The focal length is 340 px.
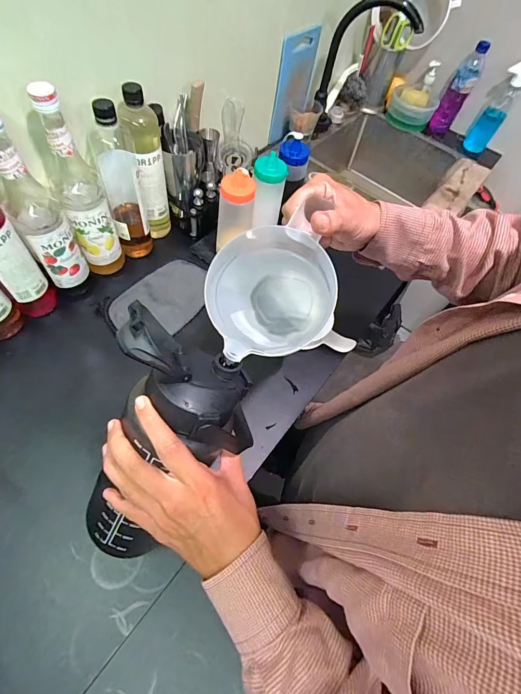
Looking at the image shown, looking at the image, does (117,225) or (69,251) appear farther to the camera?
(117,225)

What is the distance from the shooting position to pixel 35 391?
55.9 centimetres

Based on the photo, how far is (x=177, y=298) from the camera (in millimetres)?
637

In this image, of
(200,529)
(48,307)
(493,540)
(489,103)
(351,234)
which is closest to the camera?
(493,540)

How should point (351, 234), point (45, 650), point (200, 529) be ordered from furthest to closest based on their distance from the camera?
point (45, 650) → point (351, 234) → point (200, 529)

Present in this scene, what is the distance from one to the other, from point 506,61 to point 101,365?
131.7 centimetres

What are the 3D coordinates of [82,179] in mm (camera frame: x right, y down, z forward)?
(-290, -275, 535)

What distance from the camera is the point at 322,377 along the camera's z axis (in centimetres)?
61.5

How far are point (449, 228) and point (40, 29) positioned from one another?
44.56 inches

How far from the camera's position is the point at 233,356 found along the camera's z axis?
319 millimetres

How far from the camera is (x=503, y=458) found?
187mm

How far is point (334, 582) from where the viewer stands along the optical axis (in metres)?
0.273

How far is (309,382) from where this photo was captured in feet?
1.997

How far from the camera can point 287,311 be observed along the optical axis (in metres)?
0.482

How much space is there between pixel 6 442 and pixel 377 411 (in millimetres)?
522

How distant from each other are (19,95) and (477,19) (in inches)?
50.63

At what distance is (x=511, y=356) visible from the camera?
8.51 inches

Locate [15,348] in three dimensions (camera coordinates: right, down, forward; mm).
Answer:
(-428, 1, 583)

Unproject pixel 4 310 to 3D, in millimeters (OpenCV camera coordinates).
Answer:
(-405, -60, 525)

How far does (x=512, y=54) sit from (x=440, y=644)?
1.345 meters

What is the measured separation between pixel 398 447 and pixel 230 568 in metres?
0.171

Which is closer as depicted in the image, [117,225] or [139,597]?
[139,597]

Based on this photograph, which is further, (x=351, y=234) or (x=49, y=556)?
(x=49, y=556)
